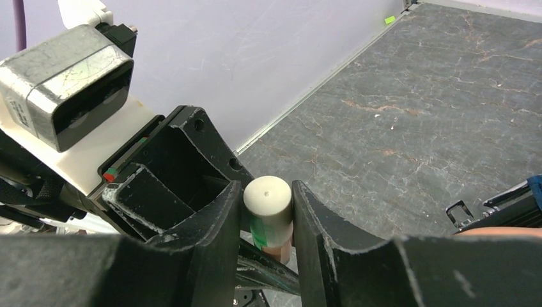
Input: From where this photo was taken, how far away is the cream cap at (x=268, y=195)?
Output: 13.3 centimeters.
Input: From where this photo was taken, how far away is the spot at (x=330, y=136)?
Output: 59.7 centimeters.
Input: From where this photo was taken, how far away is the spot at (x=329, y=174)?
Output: 54.6 centimeters.
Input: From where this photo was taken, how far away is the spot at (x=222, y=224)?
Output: 8.8 centimeters.
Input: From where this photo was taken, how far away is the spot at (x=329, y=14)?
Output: 68.6 centimeters.
